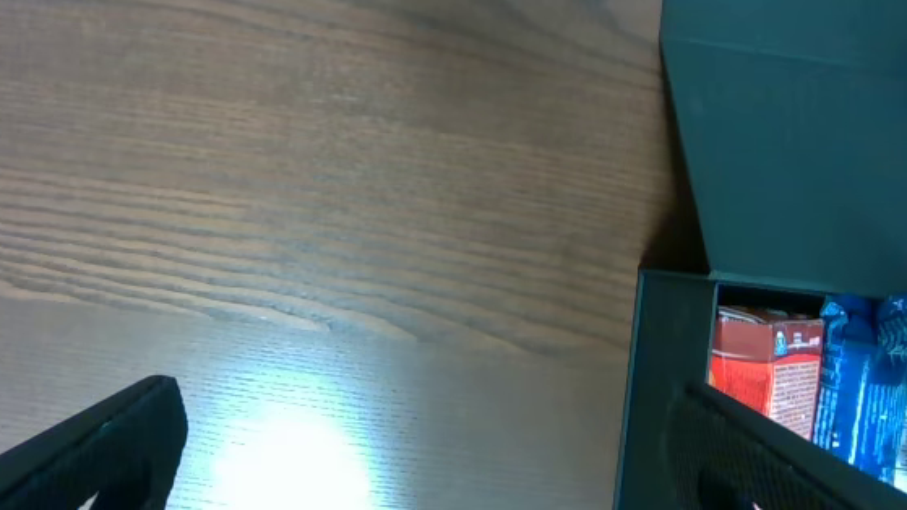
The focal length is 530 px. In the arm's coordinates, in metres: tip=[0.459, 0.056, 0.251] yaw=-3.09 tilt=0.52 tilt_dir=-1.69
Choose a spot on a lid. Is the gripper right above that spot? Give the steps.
Lid: pixel (803, 109)
Going straight down, the gripper lands at: (383, 290)
Offset right in the image ≈ 0.284 m
Offset up in the image ≈ 0.124 m
Image right, in the arm's axes = (cos(yaw), sin(yaw)) = (cos(-3.09), sin(-3.09)) = (-0.999, -0.052)
Image up, in the arm's axes = (-sin(yaw), cos(yaw)) = (0.052, -0.999)
Move = offset right × image right + offset up × image up = 0.284 × (-0.999, -0.052) + 0.124 × (0.052, -0.999) = (-0.277, -0.139) m
New position = tip + move = (0.459, 0.056) + (-0.277, -0.139) = (0.182, -0.083) m
Length of the move = √((-0.277)² + (-0.139)²) = 0.310 m
Lined up (within 0.02 m)? 0.310 ≥ 0.02, so no
